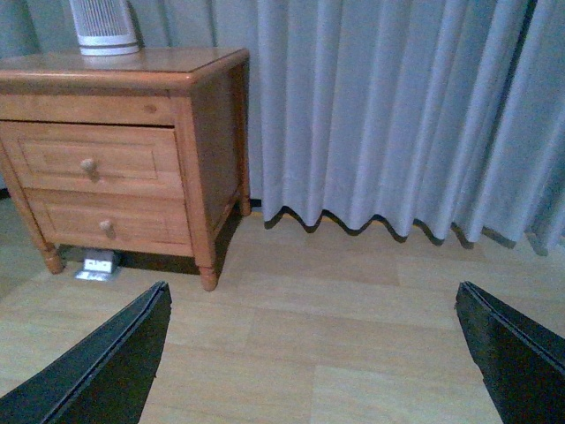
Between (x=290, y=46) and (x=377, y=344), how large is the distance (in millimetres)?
672

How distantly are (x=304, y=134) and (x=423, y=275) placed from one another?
18.66 inches

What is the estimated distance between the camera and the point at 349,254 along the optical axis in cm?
98.8

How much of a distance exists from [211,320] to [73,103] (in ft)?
1.681

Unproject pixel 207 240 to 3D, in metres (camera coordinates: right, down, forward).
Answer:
(-0.156, 0.051, 0.728)

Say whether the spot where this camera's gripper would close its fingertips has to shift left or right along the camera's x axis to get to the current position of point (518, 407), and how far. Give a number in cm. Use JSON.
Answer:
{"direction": "right", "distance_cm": 4.5}

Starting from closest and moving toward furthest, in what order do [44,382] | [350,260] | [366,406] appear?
[44,382], [366,406], [350,260]

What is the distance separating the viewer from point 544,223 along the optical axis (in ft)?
3.002

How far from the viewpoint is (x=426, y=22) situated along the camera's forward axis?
73.8 centimetres

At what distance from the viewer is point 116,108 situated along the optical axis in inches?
24.44

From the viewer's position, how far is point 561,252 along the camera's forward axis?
98.3 cm

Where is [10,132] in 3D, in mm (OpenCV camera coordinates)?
(-529, -163, 676)

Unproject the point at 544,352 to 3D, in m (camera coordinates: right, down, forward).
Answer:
(0.054, 0.028, 0.071)

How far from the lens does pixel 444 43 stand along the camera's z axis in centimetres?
73.2

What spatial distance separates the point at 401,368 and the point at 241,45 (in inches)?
31.35

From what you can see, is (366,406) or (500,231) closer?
(366,406)

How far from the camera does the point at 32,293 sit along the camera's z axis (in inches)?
33.38

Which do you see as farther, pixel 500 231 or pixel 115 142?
pixel 500 231

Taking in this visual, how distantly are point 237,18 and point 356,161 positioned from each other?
0.452m

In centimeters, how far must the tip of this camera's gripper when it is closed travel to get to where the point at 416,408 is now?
64.4

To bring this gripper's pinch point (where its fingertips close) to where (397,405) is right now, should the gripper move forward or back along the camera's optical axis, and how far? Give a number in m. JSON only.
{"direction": "forward", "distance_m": 0.520}

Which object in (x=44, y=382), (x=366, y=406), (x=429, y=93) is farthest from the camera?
(x=429, y=93)

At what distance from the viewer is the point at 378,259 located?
3.176ft

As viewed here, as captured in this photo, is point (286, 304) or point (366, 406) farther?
point (286, 304)

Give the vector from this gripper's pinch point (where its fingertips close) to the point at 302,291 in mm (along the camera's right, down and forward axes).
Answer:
(41, 162, 764)

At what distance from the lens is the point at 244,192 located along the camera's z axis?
1.041 meters

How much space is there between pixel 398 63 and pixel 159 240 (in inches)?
26.03
